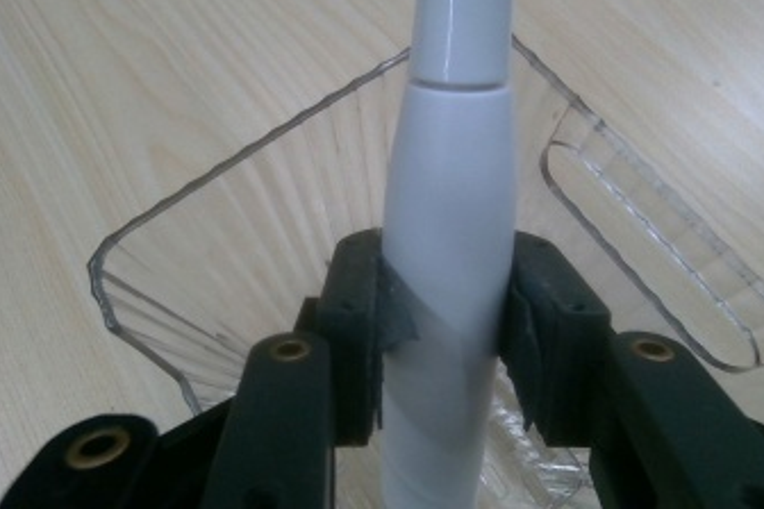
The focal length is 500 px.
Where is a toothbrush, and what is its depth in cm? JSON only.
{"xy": [451, 187], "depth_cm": 8.2}
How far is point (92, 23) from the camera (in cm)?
25.4
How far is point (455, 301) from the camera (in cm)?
8.8
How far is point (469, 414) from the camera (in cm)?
9.8
